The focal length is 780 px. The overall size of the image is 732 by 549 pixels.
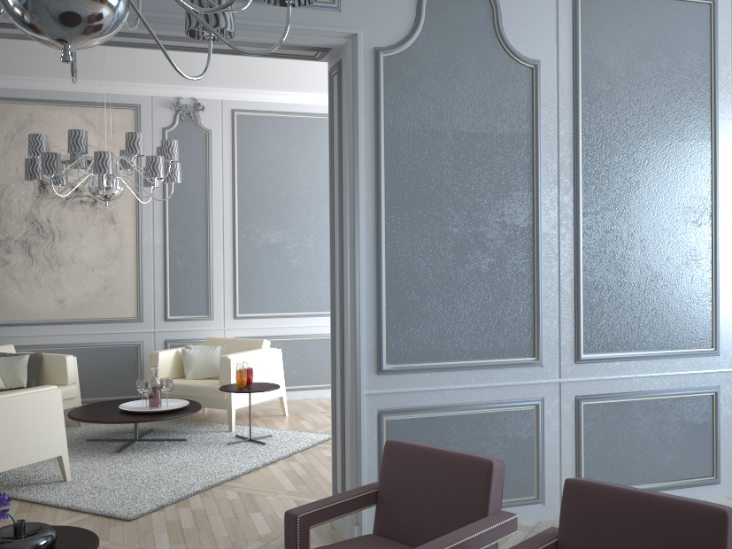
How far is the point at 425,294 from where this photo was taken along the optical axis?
3536 mm

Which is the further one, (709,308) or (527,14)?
(709,308)

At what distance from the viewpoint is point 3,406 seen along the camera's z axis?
4140 mm

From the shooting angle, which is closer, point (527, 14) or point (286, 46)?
point (286, 46)

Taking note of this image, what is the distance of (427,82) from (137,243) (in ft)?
12.7

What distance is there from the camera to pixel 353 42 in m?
3.43

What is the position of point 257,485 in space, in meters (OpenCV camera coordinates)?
(-0.60, 1.17, 4.38)

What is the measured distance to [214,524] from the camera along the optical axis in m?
3.74

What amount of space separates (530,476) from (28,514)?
8.12 feet

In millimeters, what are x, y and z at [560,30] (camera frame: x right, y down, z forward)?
(929, -1164, 3721)

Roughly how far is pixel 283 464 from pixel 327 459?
0.94ft

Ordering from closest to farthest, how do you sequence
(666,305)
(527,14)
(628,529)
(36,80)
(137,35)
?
(628,529) → (137,35) → (527,14) → (666,305) → (36,80)

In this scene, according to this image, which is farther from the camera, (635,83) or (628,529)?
(635,83)

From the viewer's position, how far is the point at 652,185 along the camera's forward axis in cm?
389

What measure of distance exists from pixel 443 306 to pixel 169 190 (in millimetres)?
3865

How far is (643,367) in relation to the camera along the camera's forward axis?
153 inches

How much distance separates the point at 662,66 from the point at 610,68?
31 centimetres

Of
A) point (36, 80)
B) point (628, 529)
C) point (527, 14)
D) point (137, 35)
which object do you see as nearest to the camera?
point (628, 529)

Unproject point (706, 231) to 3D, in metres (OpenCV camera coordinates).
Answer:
(1.74, -0.22, 3.99)

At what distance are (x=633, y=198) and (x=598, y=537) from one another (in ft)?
7.14

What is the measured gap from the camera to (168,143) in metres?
5.21

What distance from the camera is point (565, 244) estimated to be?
3745mm

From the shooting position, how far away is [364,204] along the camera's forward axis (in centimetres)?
345
